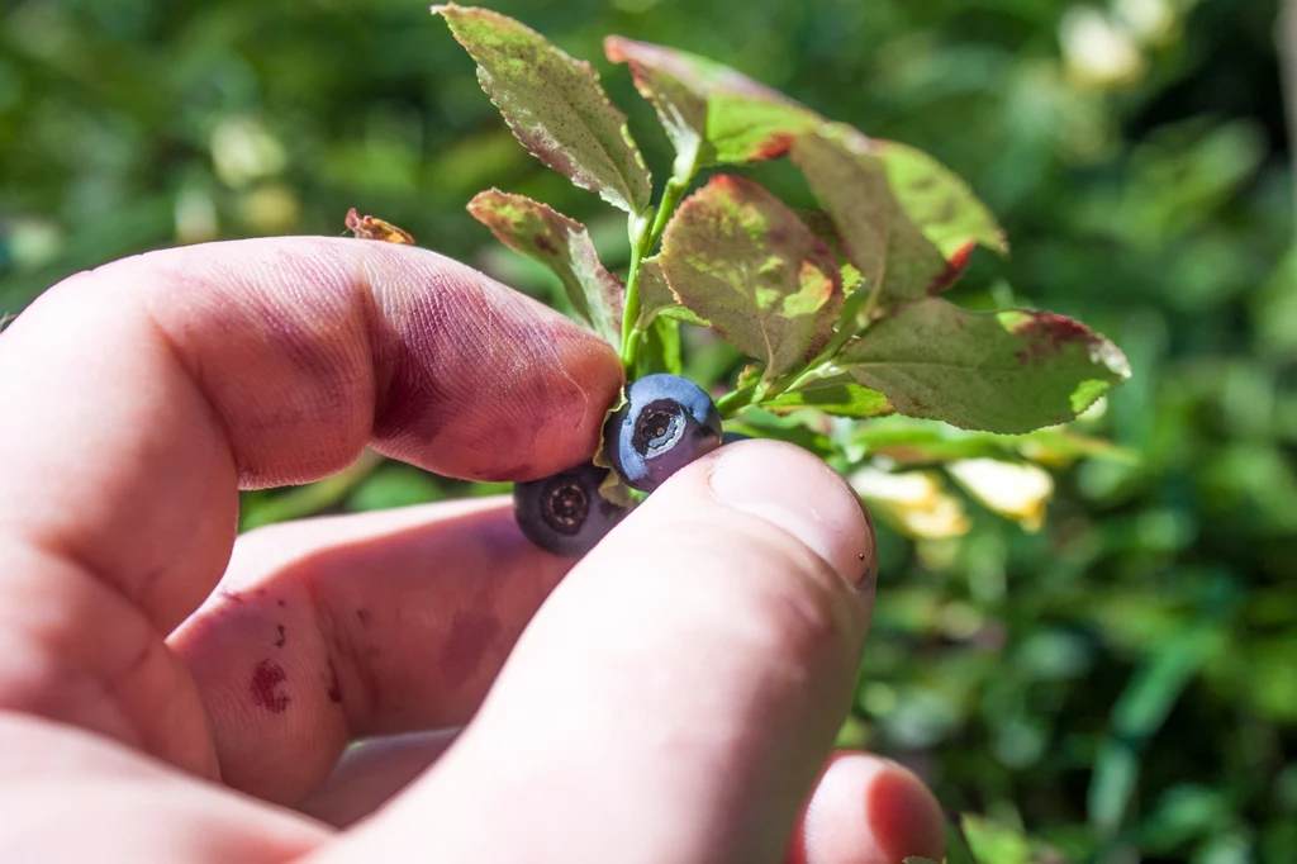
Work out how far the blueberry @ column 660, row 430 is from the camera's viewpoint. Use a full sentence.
Relative to the camera, the blueberry @ column 660, row 430 sits at a depth of 115 mm.
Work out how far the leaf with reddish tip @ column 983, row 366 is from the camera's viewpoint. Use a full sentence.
Relative to the camera, the leaf with reddish tip @ column 983, row 366 sits at a depth of 105 mm.
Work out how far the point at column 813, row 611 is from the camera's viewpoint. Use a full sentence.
Relative to the camera, the point at column 813, row 611 sits at a depth of 103 mm.
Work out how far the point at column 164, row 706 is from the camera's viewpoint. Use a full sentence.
Relative to the camera, the point at column 164, row 706 sits at a depth of 109 mm.
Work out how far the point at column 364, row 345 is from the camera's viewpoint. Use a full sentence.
Relative to the camera, the point at column 364, row 345 sits at a depth of 122 mm.
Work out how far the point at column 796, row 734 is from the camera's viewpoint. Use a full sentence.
Relative to the camera, the point at column 796, row 734 sits at a depth of 99 mm.
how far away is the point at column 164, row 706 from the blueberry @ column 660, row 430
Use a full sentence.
The actual distance between the blueberry @ column 660, row 430 and the point at column 164, row 706 is close to 37 mm.
